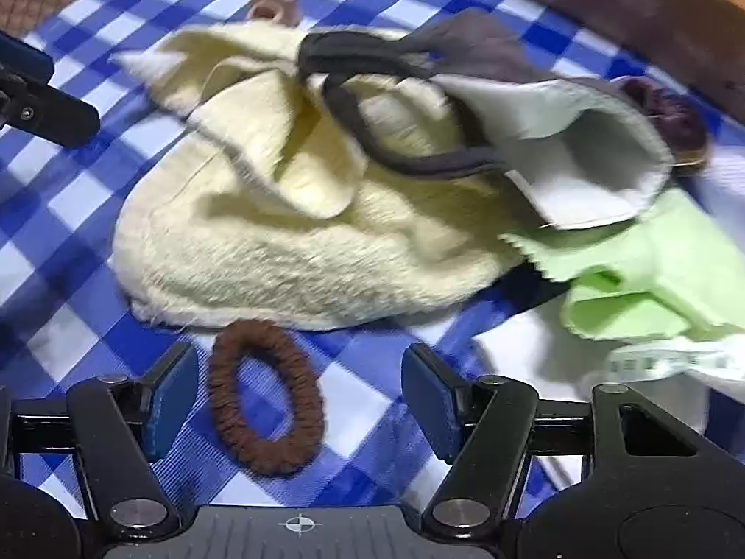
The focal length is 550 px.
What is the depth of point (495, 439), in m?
0.073
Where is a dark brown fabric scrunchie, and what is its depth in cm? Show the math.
Position in the image: (277, 459)
Edge pixels: (211, 413), (316, 381)
Size in pixels = √((316 - 211)² + (413 - 381)²) = 110 px
Real size ≈ 3.9 cm
Distance = focal length × real size / size in pixels = 550 × 3.9 / 110 = 19.5 cm
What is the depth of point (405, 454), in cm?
18.1
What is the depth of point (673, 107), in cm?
21.2
